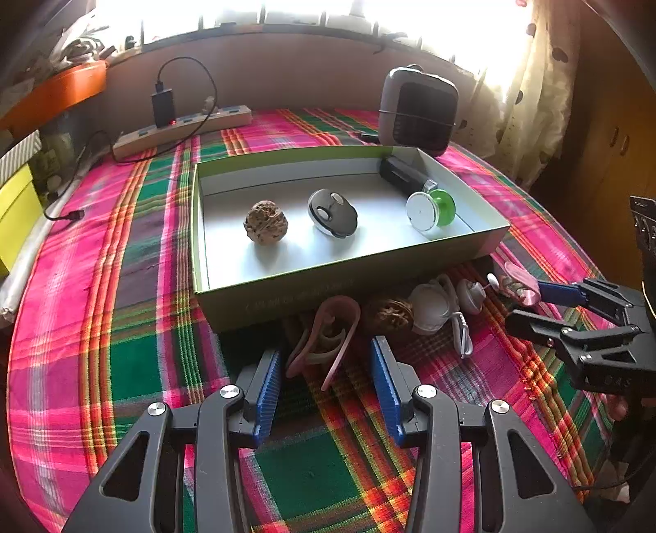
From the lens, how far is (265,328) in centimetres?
13.4

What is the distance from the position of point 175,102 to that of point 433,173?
53.1cm

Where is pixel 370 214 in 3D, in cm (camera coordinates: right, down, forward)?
(3.7, -5.5, 20.9)

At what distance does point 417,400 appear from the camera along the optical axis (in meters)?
0.073

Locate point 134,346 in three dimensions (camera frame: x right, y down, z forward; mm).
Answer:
(-113, 39, 112)

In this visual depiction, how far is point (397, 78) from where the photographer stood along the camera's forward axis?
0.813 ft

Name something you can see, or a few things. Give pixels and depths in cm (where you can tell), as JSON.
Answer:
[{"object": "walnut", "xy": [265, 222], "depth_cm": 15.2}, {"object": "grey heater", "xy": [418, 111], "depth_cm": 27.6}, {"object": "black-and-white round gadget", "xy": [332, 213], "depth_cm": 17.2}, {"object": "shallow green-rimmed box", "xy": [340, 287], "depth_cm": 13.5}, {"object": "plugged charger", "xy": [163, 108], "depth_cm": 28.1}, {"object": "cord", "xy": [463, 336]}]

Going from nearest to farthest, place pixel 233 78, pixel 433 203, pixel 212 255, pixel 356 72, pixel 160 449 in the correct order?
pixel 160 449 → pixel 212 255 → pixel 433 203 → pixel 233 78 → pixel 356 72

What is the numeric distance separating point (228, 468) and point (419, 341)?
0.121 metres

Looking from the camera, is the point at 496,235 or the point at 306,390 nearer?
the point at 306,390

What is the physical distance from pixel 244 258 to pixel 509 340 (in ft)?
0.635

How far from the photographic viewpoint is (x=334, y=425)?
10.4 centimetres

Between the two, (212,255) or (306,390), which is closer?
(306,390)

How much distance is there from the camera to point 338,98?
19.87 inches

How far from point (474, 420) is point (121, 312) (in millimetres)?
194

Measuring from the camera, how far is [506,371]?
127mm

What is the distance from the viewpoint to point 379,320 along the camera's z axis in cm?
12.1

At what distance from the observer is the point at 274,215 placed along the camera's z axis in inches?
6.10
